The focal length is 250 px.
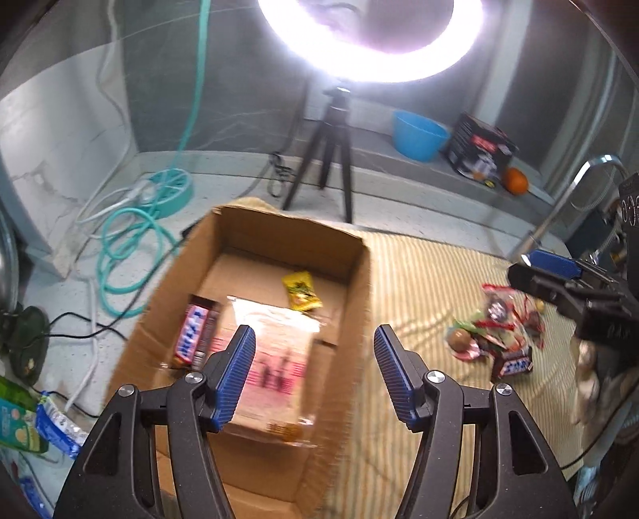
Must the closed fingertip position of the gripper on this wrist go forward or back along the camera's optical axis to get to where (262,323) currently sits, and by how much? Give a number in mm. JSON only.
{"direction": "forward", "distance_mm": 63}

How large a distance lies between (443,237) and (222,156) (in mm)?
441

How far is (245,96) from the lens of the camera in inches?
12.77

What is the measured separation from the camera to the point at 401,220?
1.371 ft

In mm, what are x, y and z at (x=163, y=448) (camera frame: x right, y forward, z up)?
(-134, 139, -162)

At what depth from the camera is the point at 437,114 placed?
41.7 centimetres

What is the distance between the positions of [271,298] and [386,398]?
153 millimetres

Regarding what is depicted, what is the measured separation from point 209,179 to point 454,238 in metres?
0.484

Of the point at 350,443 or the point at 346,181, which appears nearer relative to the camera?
the point at 350,443

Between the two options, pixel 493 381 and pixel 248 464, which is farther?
pixel 493 381

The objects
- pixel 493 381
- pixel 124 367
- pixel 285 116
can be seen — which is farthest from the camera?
pixel 285 116

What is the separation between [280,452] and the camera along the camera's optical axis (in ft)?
0.526

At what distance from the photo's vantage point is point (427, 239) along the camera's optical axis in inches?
15.64

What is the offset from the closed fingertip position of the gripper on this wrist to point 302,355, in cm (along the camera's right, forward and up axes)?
(-1.0, 5.3, -3.5)

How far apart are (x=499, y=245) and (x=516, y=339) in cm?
27.3

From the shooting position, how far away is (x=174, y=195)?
34.3 centimetres

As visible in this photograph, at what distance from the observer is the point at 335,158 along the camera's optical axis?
40.4 centimetres

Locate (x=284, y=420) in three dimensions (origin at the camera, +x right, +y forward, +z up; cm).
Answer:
(-2.1, 14.7, -10.9)

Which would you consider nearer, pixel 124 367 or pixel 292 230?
pixel 124 367

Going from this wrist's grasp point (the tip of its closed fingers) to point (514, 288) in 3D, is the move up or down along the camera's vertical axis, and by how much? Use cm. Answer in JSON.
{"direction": "up", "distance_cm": 2.0}

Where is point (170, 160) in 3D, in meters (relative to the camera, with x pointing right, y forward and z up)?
(-0.297, 0.410, 0.216)

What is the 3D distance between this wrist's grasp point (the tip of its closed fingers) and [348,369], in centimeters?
6.5

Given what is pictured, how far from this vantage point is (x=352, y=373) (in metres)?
0.162

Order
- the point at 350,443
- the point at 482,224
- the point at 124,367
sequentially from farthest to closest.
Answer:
the point at 482,224 → the point at 350,443 → the point at 124,367

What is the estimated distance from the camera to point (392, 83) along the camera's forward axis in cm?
38.3

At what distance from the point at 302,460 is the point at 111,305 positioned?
0.295 m

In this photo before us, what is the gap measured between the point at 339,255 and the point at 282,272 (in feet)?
0.214
